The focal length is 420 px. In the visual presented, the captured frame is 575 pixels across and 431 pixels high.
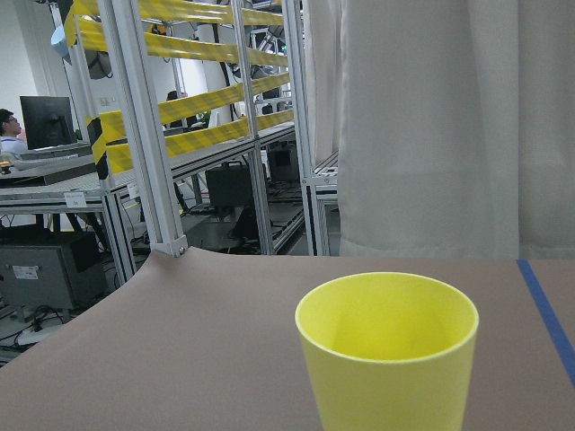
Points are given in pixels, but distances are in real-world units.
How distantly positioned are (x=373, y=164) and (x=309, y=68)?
0.361 m

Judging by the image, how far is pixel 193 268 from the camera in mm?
482

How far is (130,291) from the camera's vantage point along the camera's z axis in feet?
1.467

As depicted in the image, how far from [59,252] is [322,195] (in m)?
1.238

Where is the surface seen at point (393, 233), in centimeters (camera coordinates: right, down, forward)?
(25.8, 3.8, 101.3)

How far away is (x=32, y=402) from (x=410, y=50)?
884 millimetres

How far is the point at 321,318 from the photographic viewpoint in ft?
0.679

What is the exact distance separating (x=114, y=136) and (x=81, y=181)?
317mm

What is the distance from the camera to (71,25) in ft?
3.725

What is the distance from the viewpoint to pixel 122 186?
1288 millimetres

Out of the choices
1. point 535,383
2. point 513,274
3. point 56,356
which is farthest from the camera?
point 513,274

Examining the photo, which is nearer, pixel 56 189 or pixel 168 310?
pixel 168 310

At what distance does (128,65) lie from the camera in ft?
1.455

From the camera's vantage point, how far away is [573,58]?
82.0 cm

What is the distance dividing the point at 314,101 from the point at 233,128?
0.990m

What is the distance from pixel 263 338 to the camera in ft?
1.091

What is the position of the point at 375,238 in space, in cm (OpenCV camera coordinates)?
(21.7, 5.2, 103.3)

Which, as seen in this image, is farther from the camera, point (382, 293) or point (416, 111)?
point (416, 111)

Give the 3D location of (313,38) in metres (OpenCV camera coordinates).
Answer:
(0.069, -0.481, 1.118)

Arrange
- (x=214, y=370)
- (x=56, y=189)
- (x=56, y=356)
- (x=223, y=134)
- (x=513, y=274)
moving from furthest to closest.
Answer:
1. (x=223, y=134)
2. (x=56, y=189)
3. (x=513, y=274)
4. (x=56, y=356)
5. (x=214, y=370)

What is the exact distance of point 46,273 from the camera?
176.9 cm

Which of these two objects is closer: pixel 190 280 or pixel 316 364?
pixel 316 364

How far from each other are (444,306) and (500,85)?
2.471ft
